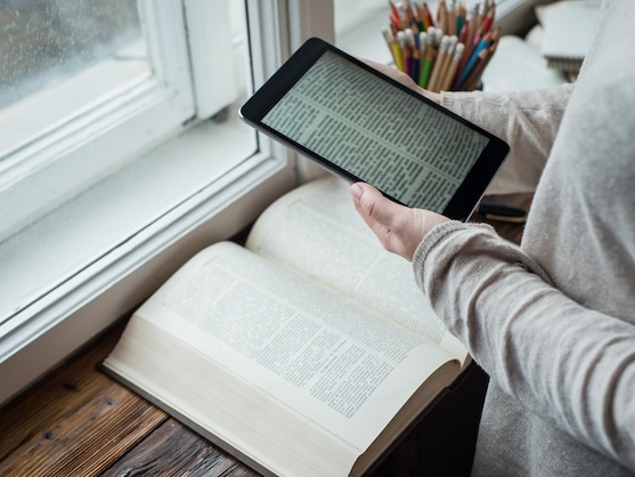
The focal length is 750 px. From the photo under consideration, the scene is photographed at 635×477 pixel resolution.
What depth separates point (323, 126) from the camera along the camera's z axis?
0.72 m

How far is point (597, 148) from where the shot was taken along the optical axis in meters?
0.47

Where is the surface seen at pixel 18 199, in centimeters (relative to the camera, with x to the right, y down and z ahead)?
(-34, -4, 86)

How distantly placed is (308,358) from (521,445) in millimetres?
225

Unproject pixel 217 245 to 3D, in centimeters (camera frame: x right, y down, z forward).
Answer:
(-12, 1, 90)

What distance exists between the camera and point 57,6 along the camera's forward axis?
0.77m

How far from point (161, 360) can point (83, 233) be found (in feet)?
0.67

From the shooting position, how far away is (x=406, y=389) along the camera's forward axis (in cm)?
73

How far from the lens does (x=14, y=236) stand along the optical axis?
88 centimetres

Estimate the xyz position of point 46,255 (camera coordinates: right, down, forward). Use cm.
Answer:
(-32, 2, 87)

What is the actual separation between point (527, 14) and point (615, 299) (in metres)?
0.88

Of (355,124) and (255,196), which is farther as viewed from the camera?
(255,196)

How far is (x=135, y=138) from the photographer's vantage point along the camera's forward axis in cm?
97

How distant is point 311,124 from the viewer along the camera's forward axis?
0.72 metres

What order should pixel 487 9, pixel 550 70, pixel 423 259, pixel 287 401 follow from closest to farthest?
1. pixel 423 259
2. pixel 287 401
3. pixel 487 9
4. pixel 550 70

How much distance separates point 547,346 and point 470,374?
0.33m

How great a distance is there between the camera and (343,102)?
2.43ft

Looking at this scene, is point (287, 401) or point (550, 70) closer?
point (287, 401)

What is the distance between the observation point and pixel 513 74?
1138 mm

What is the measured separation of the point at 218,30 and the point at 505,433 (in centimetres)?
61

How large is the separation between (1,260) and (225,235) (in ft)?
0.87

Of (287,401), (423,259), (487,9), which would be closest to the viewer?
(423,259)

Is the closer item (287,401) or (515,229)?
(287,401)
